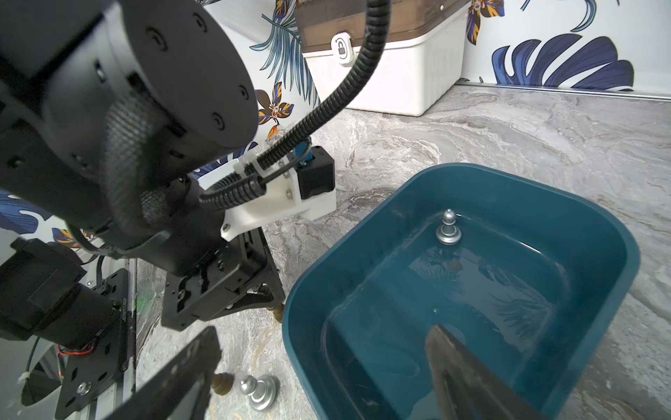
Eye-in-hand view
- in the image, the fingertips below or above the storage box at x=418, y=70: below
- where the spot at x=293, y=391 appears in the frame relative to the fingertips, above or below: below
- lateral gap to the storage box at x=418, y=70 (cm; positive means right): 16.0
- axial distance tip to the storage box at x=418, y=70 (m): 0.406
